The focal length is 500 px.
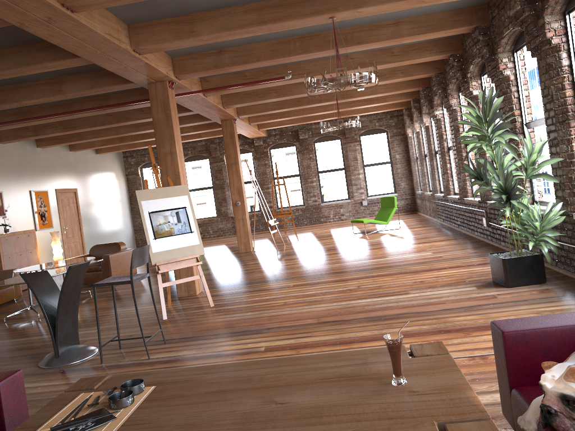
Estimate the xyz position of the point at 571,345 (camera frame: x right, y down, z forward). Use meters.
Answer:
(1.21, 0.65, 2.11)

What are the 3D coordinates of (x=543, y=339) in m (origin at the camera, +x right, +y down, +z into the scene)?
(1.09, 0.63, 2.12)

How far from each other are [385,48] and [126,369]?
20.6 ft

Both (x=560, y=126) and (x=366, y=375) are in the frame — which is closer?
(x=366, y=375)

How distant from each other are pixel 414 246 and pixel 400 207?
7.10 m

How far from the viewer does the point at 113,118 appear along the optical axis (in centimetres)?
1018

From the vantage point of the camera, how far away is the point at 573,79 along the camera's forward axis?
498 cm

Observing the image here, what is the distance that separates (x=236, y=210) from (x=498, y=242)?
19.1 ft

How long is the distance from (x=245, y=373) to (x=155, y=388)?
0.40m

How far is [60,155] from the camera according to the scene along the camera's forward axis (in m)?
12.9

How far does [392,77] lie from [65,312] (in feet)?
23.6

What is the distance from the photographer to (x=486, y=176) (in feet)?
17.4

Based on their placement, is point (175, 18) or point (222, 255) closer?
point (175, 18)

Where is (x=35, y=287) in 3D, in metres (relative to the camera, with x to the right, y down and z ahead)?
(-2.37, 0.90, 4.69)

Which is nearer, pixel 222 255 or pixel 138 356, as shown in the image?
pixel 138 356

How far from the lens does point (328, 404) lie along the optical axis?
1.78 metres

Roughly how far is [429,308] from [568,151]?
2.15 metres

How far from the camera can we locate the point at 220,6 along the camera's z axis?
5.39 metres

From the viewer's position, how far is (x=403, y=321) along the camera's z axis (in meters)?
4.49

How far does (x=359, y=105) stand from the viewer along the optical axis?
41.2ft

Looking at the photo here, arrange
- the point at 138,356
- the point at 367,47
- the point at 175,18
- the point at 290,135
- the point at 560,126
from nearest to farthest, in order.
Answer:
the point at 138,356 < the point at 560,126 < the point at 175,18 < the point at 367,47 < the point at 290,135

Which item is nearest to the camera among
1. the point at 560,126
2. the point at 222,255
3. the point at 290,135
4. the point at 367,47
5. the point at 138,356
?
the point at 138,356

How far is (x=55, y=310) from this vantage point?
15.7ft
